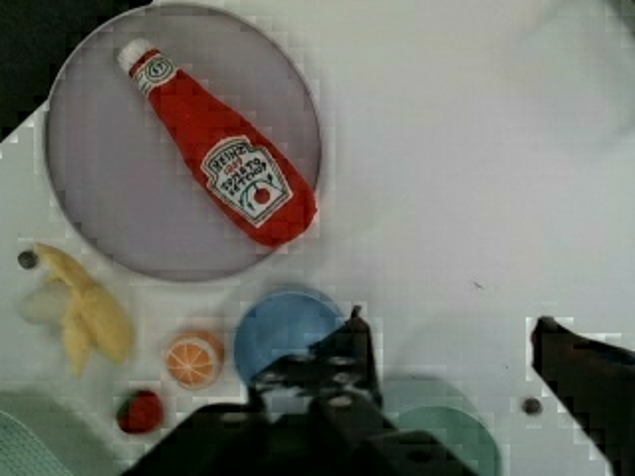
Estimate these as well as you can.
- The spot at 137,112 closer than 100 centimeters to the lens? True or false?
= True.
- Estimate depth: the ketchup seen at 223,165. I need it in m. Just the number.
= 0.477
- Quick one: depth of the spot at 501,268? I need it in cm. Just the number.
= 54.3
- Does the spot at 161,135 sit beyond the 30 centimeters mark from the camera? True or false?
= True.
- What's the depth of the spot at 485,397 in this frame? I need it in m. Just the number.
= 0.538
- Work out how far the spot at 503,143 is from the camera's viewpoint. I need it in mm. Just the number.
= 548
